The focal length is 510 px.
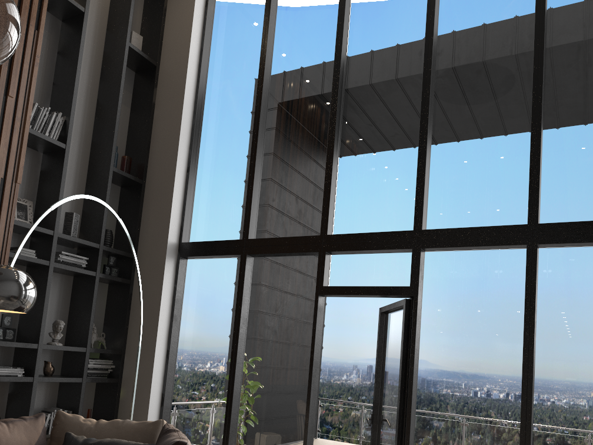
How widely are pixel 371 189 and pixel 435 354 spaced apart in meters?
1.55

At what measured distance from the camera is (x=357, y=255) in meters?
4.56

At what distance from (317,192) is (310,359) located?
1.57 m

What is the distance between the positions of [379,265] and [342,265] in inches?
13.7

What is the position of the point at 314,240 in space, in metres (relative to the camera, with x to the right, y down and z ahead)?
(0.16, 0.17, 4.69)

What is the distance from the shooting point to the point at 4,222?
4.14 metres

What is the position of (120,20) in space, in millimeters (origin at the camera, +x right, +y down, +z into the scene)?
(-1857, -2090, 5829)

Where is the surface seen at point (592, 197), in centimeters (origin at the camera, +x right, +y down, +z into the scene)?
(213, -17, 378)

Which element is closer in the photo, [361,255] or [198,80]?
[361,255]

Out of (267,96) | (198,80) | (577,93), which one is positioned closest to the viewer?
(577,93)

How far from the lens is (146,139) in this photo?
230 inches

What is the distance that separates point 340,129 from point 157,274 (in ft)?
7.64

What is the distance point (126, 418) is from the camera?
5.00 meters

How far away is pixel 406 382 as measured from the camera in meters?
4.02

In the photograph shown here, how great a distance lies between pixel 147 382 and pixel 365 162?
300cm

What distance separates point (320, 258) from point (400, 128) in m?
1.33

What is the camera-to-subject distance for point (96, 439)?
10.2ft

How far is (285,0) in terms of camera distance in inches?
228

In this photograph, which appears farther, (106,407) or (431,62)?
(106,407)

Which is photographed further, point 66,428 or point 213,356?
point 213,356

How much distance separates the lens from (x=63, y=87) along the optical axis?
5.15 m

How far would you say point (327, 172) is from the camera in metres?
4.82

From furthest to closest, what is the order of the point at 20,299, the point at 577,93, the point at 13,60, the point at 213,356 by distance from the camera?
1. the point at 213,356
2. the point at 13,60
3. the point at 577,93
4. the point at 20,299
